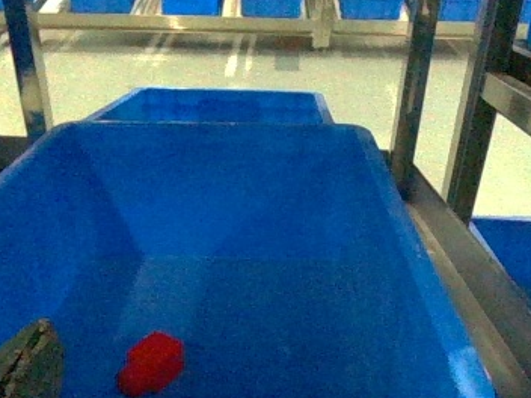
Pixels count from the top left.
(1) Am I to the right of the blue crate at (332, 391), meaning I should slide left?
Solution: nope
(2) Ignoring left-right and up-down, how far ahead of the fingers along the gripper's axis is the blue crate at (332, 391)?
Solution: 0.293 metres
